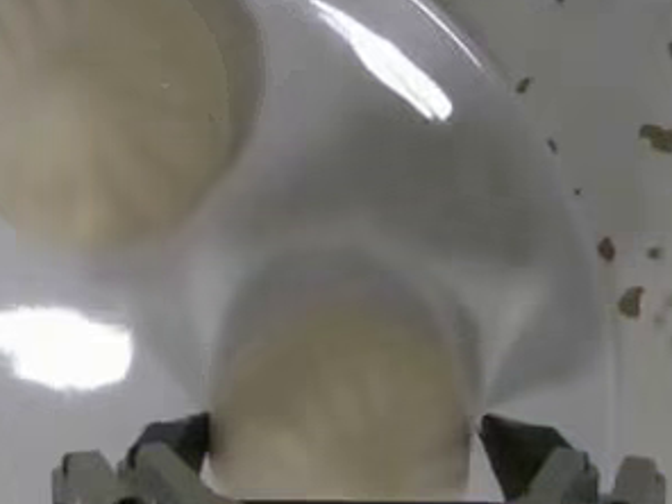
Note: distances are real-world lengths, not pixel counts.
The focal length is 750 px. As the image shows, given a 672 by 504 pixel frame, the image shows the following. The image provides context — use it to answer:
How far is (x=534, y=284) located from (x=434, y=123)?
60 mm

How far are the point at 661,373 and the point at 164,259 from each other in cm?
17.5

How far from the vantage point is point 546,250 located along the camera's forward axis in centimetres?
23.3

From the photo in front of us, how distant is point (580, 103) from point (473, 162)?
4.9 centimetres

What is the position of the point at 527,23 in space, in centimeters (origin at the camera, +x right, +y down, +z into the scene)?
(6.3, -7.5, 24.5)

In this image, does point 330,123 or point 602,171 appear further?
point 602,171

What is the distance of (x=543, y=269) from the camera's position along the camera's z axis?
0.23 metres

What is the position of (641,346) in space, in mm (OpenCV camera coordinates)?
(106, 33, 261)

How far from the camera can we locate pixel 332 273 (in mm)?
237

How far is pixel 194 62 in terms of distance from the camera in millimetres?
205

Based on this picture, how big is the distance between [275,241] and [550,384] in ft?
0.33

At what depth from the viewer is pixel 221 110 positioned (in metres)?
0.21

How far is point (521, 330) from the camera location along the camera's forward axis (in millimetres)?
240

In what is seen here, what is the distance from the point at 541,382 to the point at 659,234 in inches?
2.66

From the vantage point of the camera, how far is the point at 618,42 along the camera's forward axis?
0.25 metres

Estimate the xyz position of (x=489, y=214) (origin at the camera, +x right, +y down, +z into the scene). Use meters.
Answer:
(0.048, -0.012, 0.234)

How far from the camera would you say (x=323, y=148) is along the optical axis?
23.1 centimetres

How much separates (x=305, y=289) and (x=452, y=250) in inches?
1.91

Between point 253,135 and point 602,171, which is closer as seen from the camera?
point 253,135

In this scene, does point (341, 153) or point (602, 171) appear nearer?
point (341, 153)

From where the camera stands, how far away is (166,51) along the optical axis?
0.660 ft
